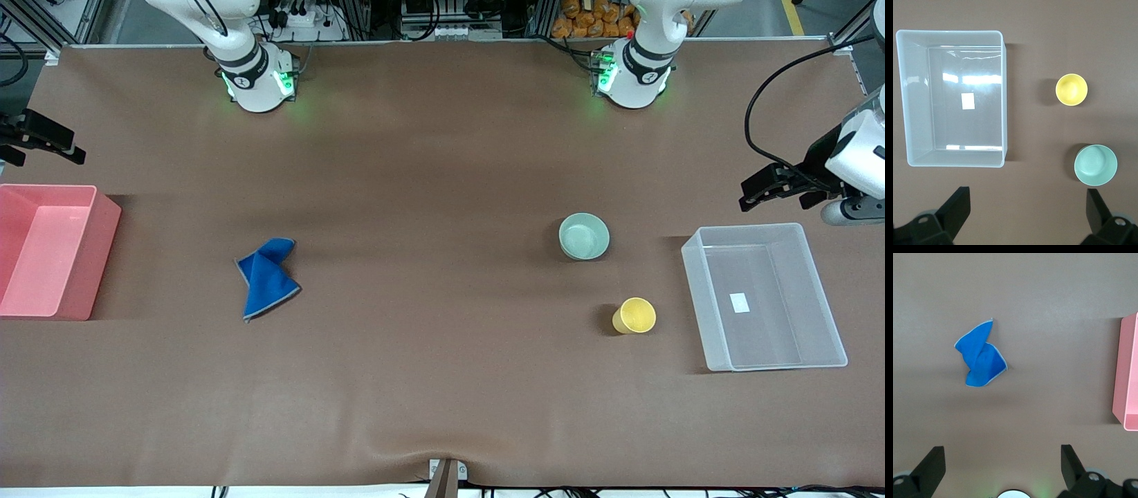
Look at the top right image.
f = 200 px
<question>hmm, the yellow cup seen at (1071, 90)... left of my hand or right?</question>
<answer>right</answer>
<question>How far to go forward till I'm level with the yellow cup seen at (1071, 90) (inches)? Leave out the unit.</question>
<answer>15.8</answer>
